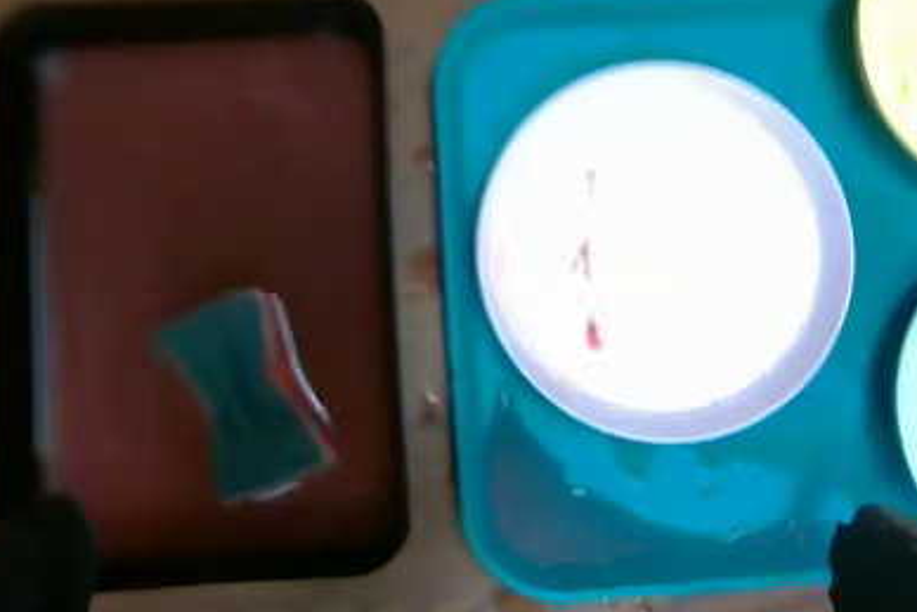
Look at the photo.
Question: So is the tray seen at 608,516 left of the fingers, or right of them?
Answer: My answer: right.

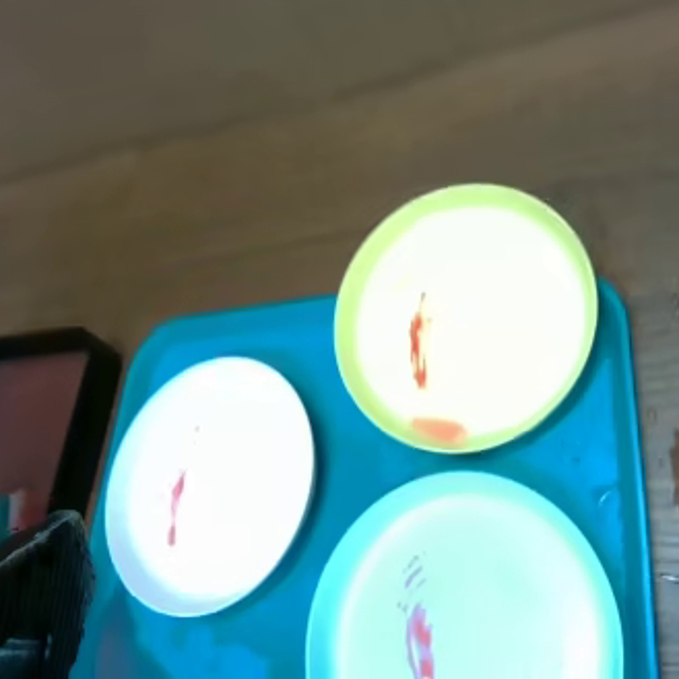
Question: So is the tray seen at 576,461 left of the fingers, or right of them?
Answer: My answer: right.

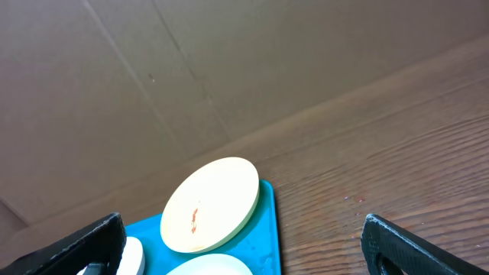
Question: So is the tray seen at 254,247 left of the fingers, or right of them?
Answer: My answer: right.

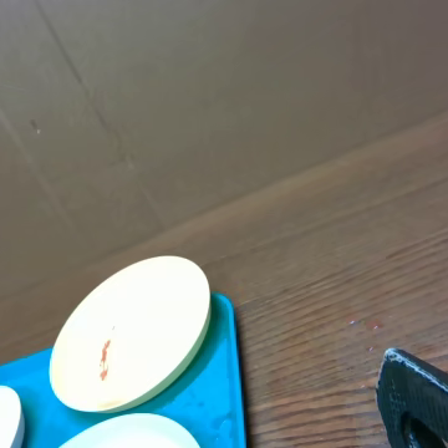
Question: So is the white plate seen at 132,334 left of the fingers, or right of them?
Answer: My answer: left.

